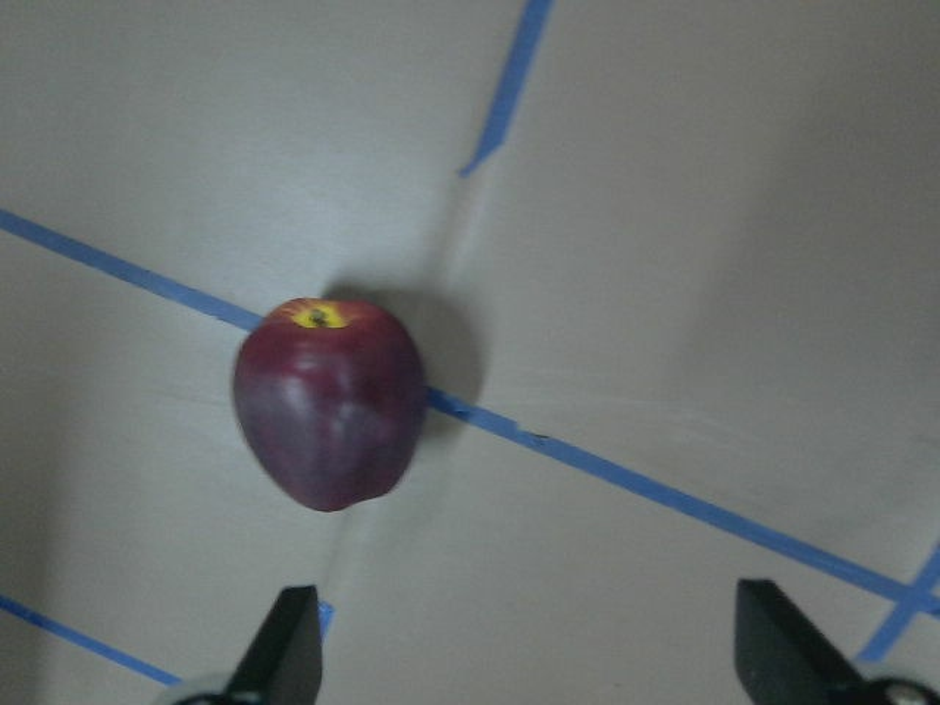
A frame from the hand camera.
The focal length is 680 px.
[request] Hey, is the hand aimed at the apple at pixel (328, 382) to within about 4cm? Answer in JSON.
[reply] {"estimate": false}
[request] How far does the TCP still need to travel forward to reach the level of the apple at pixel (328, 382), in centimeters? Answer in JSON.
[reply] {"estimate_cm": 10.2}
